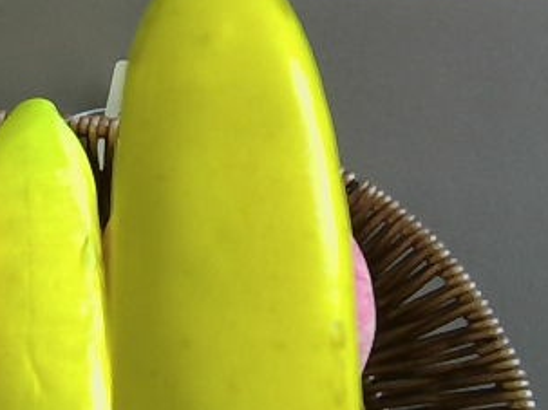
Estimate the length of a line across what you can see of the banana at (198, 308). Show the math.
Actual size ≈ 3.0 cm
Endpoints: (109, 313), (353, 302)
Size in the image = √((353 - 109)² + (313 - 302)²) = 244 px
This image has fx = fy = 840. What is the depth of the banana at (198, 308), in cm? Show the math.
Distance from the camera = focal length · actual size / size in the image = 840 · 3.0 / 244 = 10.3 cm
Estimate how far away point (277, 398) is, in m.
0.092
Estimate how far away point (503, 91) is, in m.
0.301
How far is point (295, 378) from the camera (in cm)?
9.3
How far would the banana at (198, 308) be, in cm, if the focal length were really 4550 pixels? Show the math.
Distance from the camera = focal length · actual size / size in the image = 4550 · 3.0 / 244 = 55.9 cm
